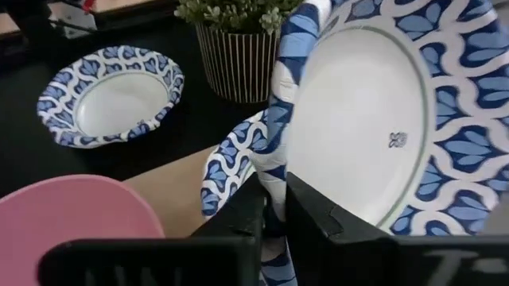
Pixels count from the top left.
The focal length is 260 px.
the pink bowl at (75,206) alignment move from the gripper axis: 14.3 cm to the left and 5.6 cm down
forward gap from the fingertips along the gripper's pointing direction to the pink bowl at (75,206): 6.7 cm
